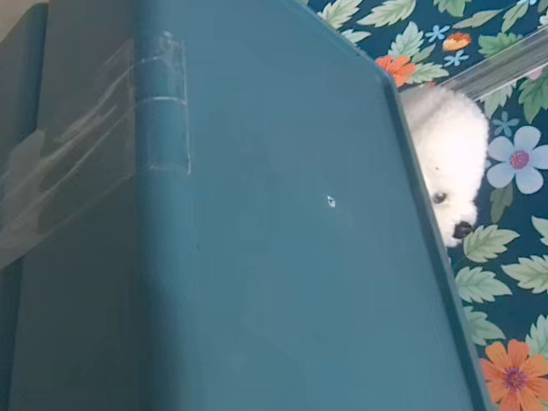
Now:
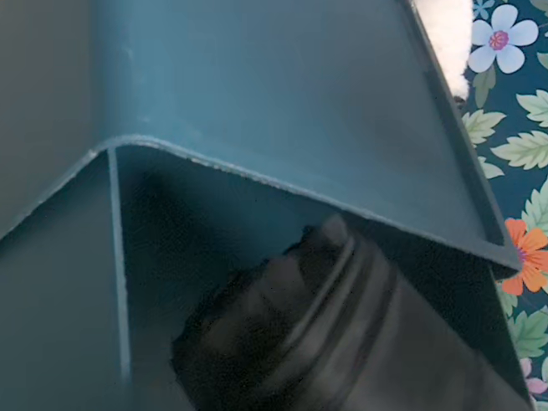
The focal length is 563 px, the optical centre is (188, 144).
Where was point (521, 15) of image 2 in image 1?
[544, 139]
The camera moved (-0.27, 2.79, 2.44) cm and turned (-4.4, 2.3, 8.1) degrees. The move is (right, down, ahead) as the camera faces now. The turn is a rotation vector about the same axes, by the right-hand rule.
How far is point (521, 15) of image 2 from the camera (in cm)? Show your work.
In image 1: (544, 139)
Lens distortion: small, but non-square pixels can throw off triangulation
Depth by eye ≈ 74.4 cm
